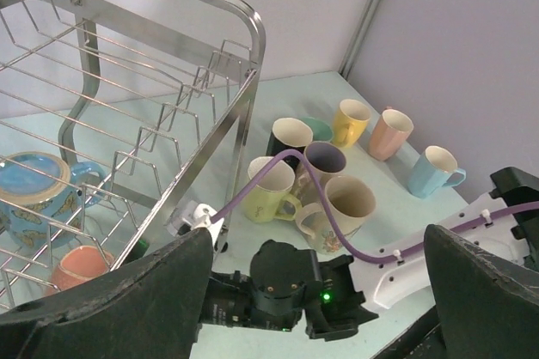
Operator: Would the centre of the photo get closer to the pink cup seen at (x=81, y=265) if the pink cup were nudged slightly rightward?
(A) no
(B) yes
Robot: B
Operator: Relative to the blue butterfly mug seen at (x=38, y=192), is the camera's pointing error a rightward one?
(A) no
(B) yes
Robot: B
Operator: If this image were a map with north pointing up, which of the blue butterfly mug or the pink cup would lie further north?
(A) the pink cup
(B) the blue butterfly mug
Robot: B
